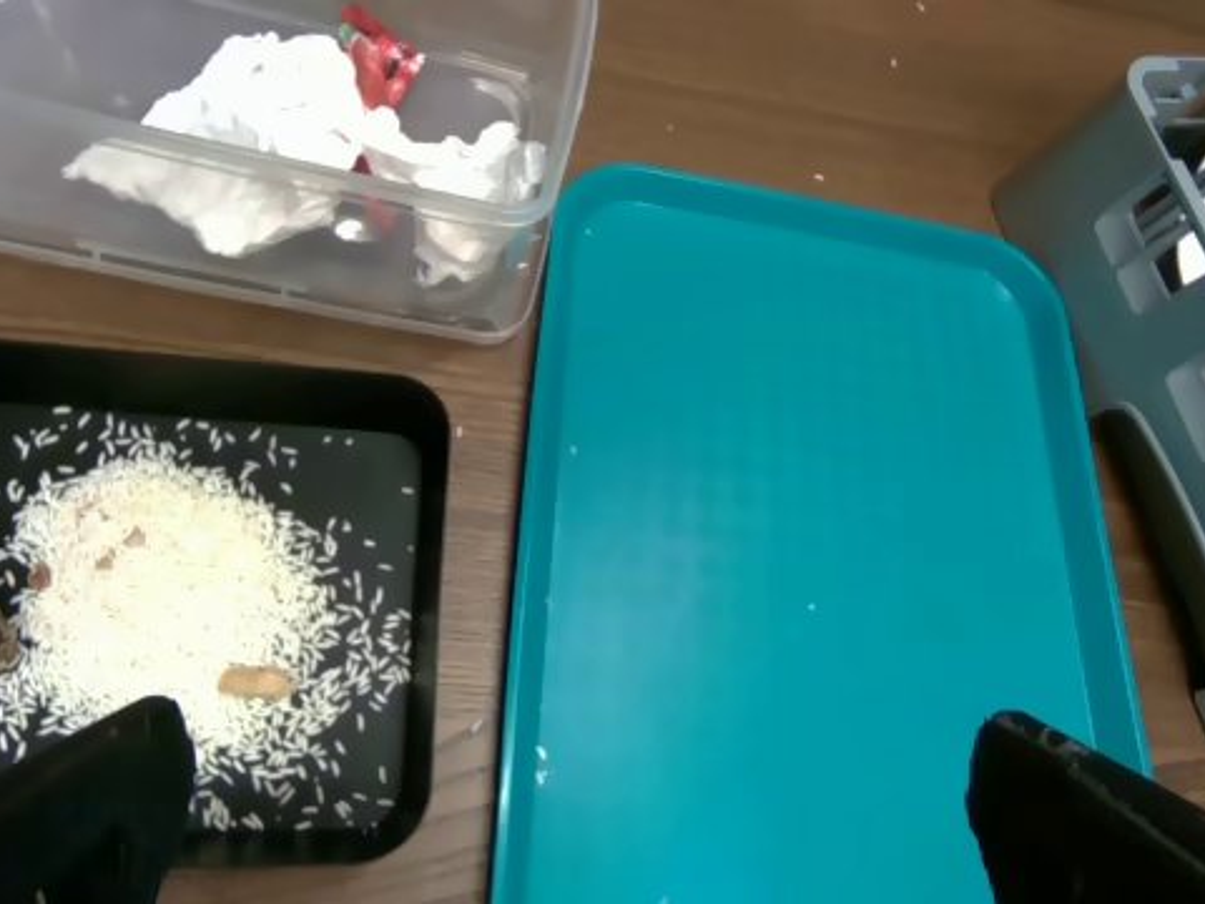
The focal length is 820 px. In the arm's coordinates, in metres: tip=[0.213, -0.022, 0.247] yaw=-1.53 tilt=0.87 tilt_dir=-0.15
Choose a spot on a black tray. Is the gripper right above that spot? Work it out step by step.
Black tray: pixel (395, 503)
Spot straight below the gripper: (438, 776)
Offset right in the picture ≈ -0.026 m
Offset up in the picture ≈ 0.112 m
Picture right, in the arm's axes = (cos(yaw), sin(yaw)) = (cos(-1.53), sin(-1.53)) = (0.041, -0.999)
Picture up, in the arm's axes = (-sin(yaw), cos(yaw)) = (0.999, 0.041)
Move = offset right * picture right + offset up * picture up = -0.026 * (0.041, -0.999) + 0.112 * (0.999, 0.041) = (0.111, 0.031) m
New position = tip + move = (0.213, -0.022) + (0.111, 0.031) = (0.324, 0.009) m
Distance to move = sqrt(0.111^2 + 0.031^2) = 0.115 m
Lined up (within 0.02 m)? 0.115 >= 0.02, so no
